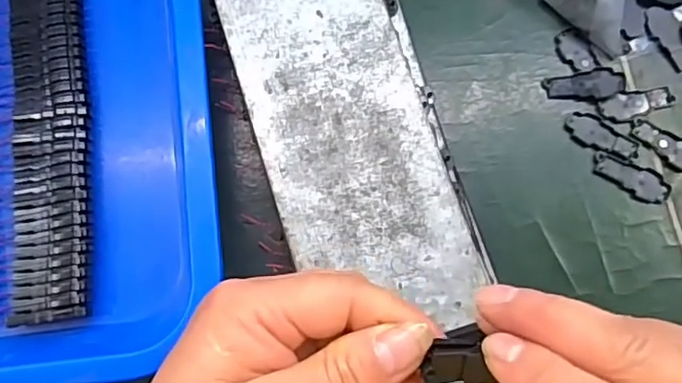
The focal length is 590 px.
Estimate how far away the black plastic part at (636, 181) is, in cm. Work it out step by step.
Endpoints: (592, 158), (668, 196)
True span ≈ 4.4 cm
Span in pixels = sqrt((668 - 592)^2 + (196 - 158)^2) = 85 px
Distance from the camera = focal length * true span / span in pixels = 590 * 4.4 / 85 = 30.5 cm
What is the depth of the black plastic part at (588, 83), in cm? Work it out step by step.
Endpoints: (547, 96), (625, 79)
True span ≈ 4.3 cm
Span in pixels = sqrt((625 - 547)^2 + (96 - 79)^2) = 80 px
Distance from the camera = focal length * true span / span in pixels = 590 * 4.3 / 80 = 31.7 cm
